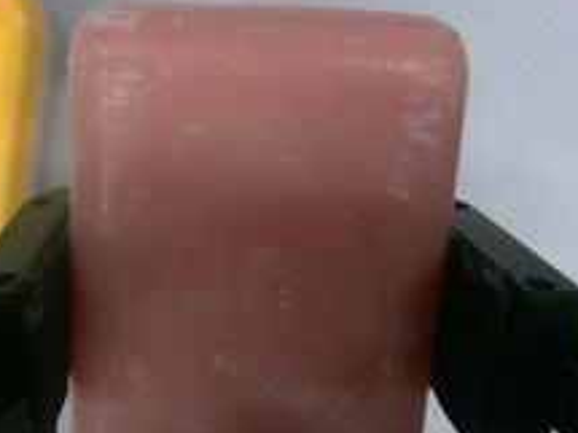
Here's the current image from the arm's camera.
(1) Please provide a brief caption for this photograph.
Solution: Pink block between black gripper jaws
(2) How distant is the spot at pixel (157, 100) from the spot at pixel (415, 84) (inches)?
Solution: 1.2 inches
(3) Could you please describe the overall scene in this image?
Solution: A pink, rounded rectangular block resembling a bar of soap fills most of the view, with pale scuffs on its surface and a faint imprint on its face. Black gripper jaws are positioned on either side of it. The background is a plain, pale surface, and part of a yellow object is visible at the upper left edge.
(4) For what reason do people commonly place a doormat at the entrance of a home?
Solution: People commonly use a doormat so that visitors may wipe dirt and moisture from their shoes before entering.
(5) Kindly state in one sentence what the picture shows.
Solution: The picture shows a close view of a pink, soap-like block with rounded corners between two black gripper jaws, against a pale background.
